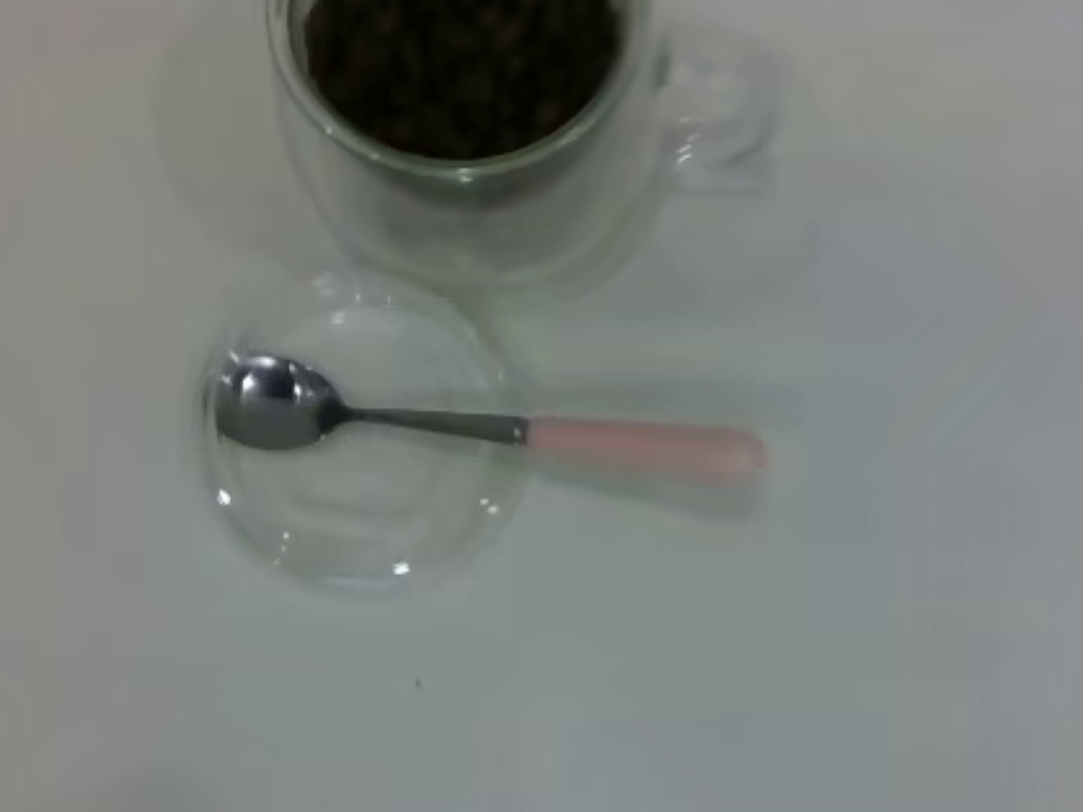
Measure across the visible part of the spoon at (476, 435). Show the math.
Real size ≈ 14.6 cm
Edge pixels: (214, 393), (740, 478)
Size in the image = √((740 - 214)² + (478 - 393)²) = 533 px
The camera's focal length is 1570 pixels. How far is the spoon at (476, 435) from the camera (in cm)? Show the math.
Distance from the camera = focal length × real size / size in the image = 1570 × 14.6 / 533 = 43.0 cm
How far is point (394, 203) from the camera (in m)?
0.410
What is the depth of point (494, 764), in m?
0.413
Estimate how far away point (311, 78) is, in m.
0.390
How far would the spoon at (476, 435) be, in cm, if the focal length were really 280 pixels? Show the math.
Distance from the camera = focal length × real size / size in the image = 280 × 14.6 / 533 = 7.7 cm
